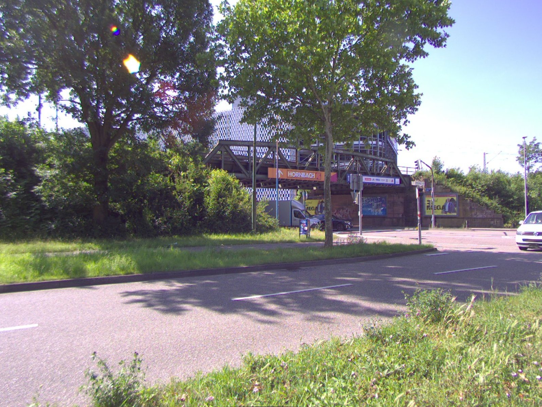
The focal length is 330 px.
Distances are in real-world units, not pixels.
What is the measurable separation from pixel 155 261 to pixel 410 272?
22.7 ft

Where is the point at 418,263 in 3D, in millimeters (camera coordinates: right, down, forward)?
(4691, 1836, 10742)

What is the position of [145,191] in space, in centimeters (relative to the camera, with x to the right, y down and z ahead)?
(-764, -72, 2015)

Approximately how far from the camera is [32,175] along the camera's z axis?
19.4 meters

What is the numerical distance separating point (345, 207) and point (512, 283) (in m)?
40.7

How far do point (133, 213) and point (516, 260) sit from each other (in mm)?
18873

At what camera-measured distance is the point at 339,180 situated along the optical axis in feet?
129

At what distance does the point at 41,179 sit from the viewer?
17783 millimetres

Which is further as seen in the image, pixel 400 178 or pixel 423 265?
pixel 400 178

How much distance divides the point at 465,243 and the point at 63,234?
2182cm

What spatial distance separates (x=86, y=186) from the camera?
19.5m

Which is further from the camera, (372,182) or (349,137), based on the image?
(372,182)

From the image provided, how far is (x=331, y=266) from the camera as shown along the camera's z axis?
1022cm

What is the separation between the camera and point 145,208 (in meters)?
19.5

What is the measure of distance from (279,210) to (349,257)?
64.4 feet

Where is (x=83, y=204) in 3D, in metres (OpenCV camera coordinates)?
(-11.22, 0.04, 19.67)

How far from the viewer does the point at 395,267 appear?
9828 millimetres

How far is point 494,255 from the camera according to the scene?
493 inches

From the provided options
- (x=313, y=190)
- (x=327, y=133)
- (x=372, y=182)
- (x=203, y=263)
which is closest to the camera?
(x=203, y=263)

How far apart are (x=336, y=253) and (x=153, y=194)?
578 inches

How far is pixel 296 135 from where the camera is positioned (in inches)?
726

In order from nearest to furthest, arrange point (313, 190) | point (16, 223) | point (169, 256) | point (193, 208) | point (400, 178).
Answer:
1. point (169, 256)
2. point (16, 223)
3. point (193, 208)
4. point (400, 178)
5. point (313, 190)

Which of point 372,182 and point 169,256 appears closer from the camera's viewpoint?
point 169,256
